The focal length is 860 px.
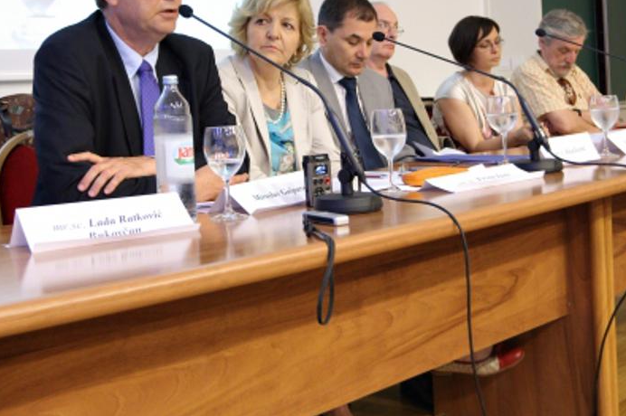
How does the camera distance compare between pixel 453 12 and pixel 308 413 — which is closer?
pixel 308 413

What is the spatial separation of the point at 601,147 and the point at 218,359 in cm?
134

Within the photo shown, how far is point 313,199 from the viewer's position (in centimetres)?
142

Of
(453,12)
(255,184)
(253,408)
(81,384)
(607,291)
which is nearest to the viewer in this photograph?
(81,384)

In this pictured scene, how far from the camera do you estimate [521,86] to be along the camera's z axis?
3369 mm

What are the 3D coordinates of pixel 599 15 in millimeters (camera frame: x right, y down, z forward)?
(1738, -1167, 5383)

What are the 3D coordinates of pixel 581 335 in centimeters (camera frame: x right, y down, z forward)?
(55, 26, 179)

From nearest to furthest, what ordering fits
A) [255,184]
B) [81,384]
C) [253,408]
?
[81,384] < [253,408] < [255,184]

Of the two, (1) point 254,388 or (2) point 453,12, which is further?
(2) point 453,12

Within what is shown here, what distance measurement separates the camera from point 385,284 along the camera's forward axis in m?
1.38

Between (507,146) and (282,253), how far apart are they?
6.86 feet

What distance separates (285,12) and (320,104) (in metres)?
0.28

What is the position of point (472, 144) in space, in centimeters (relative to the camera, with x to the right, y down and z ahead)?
(57, -23, 313)

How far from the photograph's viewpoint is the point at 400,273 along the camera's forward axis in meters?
1.40

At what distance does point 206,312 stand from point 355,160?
1.22ft

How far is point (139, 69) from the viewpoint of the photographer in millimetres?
1853

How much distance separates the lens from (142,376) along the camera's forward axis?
1040 mm

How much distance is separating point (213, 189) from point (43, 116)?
1.33ft

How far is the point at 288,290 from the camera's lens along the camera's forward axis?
1.22 metres

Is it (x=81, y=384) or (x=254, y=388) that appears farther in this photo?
(x=254, y=388)

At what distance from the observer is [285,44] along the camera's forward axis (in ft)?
8.10

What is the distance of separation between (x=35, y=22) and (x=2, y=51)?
16 cm

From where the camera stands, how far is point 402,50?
4206 mm
